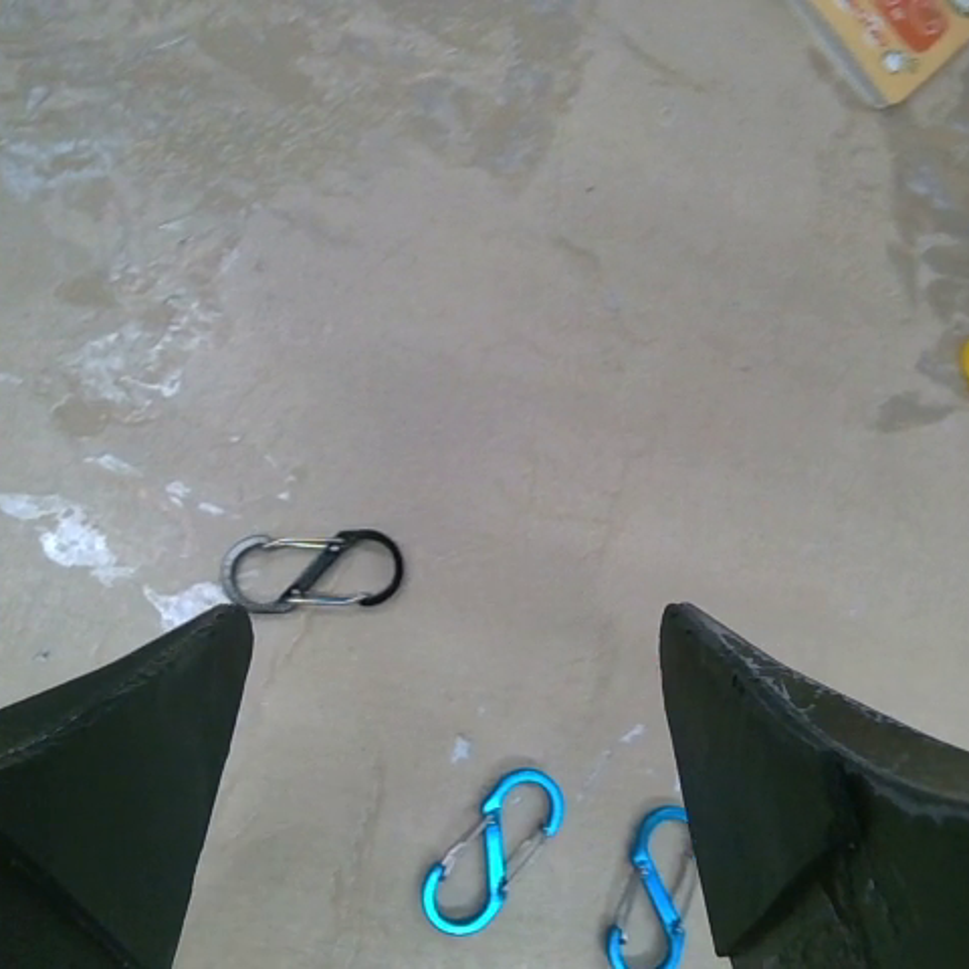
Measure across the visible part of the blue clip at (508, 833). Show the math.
Physical span ≈ 5.2 cm
Edge pixels: (436, 927), (551, 779)
Apparent span = √((551 − 436)² + (927 − 779)²) = 187 px
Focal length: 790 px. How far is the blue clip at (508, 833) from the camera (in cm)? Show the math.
Distance from the camera = focal length × physical span / apparent span = 790 × 5.2 / 187 = 22.0 cm
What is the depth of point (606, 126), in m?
0.27
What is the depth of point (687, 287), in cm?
26.8
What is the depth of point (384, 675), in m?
0.23
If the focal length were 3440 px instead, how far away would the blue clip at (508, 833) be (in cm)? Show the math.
Distance from the camera = focal length × physical span / apparent span = 3440 × 5.2 / 187 = 95.7 cm
